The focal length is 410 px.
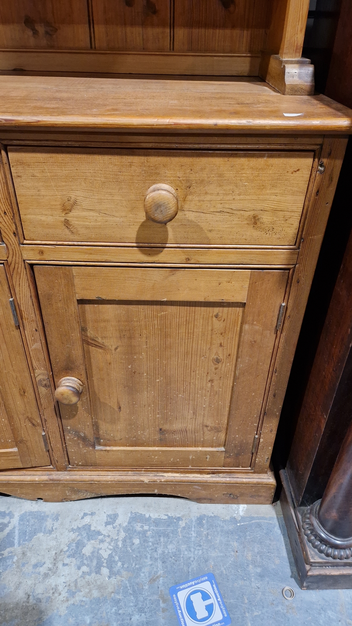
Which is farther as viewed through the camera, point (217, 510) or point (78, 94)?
point (217, 510)

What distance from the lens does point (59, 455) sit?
1.04 meters

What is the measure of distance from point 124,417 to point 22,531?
1.36 ft

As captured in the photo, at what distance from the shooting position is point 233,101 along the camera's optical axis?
72 centimetres

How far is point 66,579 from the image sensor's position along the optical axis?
955 mm

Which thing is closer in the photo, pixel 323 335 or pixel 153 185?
pixel 153 185

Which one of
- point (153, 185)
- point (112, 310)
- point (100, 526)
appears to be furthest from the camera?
point (100, 526)

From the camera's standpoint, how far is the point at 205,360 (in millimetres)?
891

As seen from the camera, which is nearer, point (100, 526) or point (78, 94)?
point (78, 94)

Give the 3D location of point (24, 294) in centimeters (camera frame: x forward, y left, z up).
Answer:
(79, 29, 4)

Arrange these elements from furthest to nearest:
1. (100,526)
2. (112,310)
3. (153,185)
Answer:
(100,526) → (112,310) → (153,185)

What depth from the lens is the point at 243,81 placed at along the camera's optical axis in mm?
894

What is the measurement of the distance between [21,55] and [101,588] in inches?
48.3

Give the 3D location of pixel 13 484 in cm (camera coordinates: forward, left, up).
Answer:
(107, 43, -45)

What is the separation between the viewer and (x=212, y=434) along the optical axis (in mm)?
1005

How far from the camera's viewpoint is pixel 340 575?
3.03ft

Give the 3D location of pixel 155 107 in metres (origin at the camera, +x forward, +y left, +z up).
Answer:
(0.67, 0.03, 0.34)

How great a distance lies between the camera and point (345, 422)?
865 millimetres

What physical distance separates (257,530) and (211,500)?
0.45 ft

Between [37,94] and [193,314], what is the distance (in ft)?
1.64

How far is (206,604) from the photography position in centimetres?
92

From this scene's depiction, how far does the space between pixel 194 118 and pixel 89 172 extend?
19 centimetres

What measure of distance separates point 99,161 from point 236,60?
487mm
